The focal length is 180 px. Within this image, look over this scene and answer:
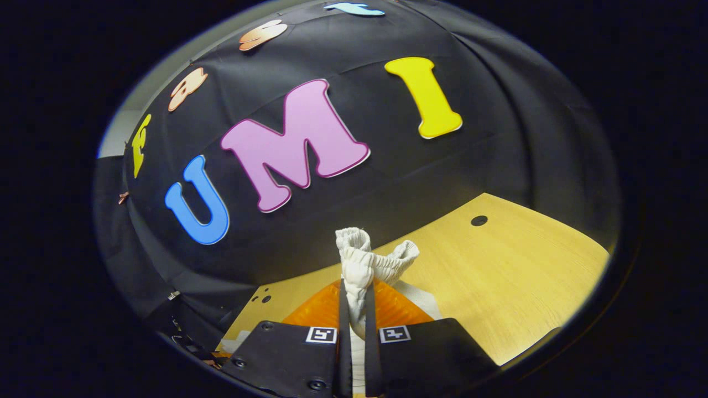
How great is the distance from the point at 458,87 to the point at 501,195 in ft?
1.623

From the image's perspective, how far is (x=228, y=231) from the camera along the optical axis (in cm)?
50.6

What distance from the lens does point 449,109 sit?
421 millimetres

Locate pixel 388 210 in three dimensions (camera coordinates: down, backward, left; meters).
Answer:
(0.024, -0.546, -0.102)

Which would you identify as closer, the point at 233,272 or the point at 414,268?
the point at 414,268

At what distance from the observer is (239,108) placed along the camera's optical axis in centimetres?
37.2

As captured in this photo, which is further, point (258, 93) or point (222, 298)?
point (222, 298)

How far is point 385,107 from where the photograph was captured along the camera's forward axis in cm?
41.5

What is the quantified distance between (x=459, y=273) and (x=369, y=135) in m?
0.456

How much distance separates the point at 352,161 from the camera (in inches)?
18.28

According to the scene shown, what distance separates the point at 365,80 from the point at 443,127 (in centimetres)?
28.0

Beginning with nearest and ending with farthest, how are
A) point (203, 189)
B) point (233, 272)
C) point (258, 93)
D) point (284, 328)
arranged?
point (284, 328) < point (258, 93) < point (203, 189) < point (233, 272)

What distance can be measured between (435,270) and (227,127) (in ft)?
2.452

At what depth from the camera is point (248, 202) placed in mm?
478

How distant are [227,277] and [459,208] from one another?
41.12 inches

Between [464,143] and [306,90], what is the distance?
1.703 ft

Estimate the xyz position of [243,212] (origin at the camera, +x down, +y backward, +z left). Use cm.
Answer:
(3.1, -48.8, 35.8)

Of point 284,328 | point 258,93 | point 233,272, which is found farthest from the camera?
point 233,272

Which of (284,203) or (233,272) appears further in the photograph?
(233,272)

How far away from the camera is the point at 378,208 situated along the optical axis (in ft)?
1.762

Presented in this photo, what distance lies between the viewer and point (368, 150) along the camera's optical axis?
457mm

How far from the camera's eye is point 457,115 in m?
0.430

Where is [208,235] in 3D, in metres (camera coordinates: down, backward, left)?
(0.138, -0.498, 0.562)
